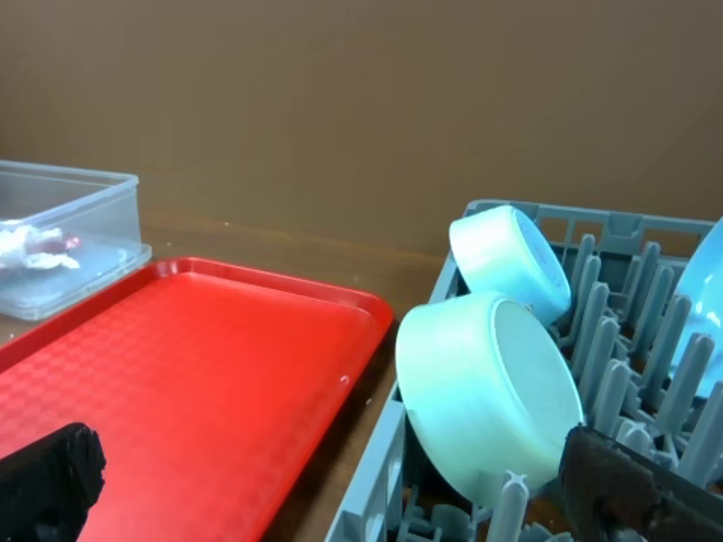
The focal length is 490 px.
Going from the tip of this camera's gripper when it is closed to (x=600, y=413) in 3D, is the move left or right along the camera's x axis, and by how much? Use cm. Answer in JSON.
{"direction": "right", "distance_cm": 14.6}

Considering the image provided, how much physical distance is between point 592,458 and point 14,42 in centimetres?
96.9

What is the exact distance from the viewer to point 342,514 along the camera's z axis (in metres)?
0.180

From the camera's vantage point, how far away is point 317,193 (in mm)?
673

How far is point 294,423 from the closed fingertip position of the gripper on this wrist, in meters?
0.276

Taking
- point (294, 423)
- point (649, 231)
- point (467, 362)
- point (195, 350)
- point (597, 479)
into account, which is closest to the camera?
point (597, 479)

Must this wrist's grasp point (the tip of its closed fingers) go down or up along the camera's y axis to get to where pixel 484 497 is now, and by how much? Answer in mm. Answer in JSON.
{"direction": "down", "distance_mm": 71}

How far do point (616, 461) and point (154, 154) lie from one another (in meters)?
0.780

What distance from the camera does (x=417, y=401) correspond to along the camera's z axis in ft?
0.773

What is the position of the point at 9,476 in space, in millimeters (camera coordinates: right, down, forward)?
(-50, 30, 66)

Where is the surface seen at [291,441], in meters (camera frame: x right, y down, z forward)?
(-0.050, 0.120, 0.341)

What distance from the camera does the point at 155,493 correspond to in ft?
0.972

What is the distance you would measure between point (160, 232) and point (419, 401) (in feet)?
1.896

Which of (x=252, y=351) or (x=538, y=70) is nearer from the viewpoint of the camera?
(x=252, y=351)

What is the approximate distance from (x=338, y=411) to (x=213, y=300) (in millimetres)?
227

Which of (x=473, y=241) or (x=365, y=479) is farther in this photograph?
(x=473, y=241)

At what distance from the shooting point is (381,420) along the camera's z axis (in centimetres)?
22.6

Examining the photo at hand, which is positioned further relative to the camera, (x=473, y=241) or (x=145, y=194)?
(x=145, y=194)

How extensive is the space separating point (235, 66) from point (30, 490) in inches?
25.65

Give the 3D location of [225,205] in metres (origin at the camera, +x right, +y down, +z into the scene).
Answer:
(-0.209, -0.100, 0.733)

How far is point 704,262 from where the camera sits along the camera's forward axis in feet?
1.316

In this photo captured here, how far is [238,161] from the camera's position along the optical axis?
693 mm

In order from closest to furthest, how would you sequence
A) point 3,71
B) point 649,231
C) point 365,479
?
1. point 365,479
2. point 649,231
3. point 3,71

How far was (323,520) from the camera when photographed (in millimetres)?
288

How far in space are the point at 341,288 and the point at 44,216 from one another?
1.000 ft

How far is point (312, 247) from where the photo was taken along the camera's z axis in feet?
2.162

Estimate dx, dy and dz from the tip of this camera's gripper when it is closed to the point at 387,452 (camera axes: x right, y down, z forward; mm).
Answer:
(17, 43, 116)
